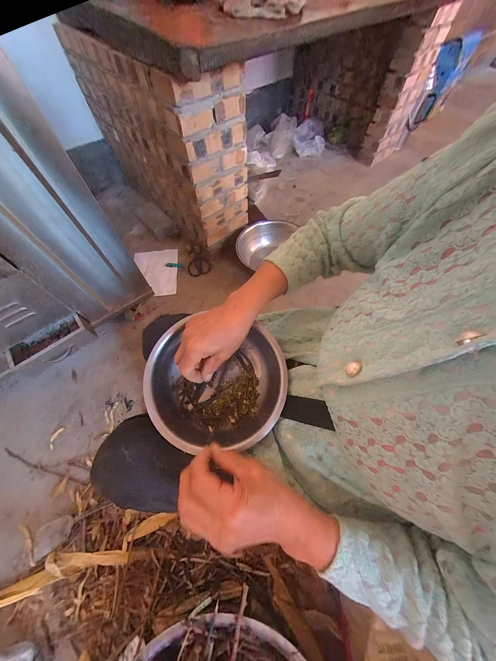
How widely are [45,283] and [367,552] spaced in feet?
2.611

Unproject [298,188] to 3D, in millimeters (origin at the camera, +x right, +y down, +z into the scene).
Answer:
(304, -859, 1325)

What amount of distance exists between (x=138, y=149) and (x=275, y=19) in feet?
2.122

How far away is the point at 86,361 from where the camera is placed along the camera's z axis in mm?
770

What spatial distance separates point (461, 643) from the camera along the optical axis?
18.1 cm

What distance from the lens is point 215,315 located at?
0.287 meters

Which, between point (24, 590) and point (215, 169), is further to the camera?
point (215, 169)

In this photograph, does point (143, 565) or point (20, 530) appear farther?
point (20, 530)

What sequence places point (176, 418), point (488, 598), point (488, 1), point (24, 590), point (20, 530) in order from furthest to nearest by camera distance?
1. point (488, 1)
2. point (20, 530)
3. point (24, 590)
4. point (176, 418)
5. point (488, 598)

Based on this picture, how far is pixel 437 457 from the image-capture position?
156 millimetres

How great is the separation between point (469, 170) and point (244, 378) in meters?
0.339

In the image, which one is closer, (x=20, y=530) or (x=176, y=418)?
(x=176, y=418)

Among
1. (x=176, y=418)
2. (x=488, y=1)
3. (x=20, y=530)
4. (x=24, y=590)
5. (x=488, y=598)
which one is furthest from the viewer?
(x=488, y=1)

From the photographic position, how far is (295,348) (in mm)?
345

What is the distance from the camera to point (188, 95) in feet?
1.831

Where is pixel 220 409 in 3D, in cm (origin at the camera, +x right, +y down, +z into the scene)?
(-4.4, 12.7, 35.3)

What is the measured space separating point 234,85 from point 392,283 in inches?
30.55

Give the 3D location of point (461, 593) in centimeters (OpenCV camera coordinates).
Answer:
(16.4, 20.3, 16.9)

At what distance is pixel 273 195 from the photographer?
1.255 metres

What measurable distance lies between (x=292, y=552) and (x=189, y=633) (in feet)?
1.139

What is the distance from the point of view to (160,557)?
1.672ft

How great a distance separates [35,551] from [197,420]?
1.998 ft

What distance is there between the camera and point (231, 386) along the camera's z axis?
1.200ft
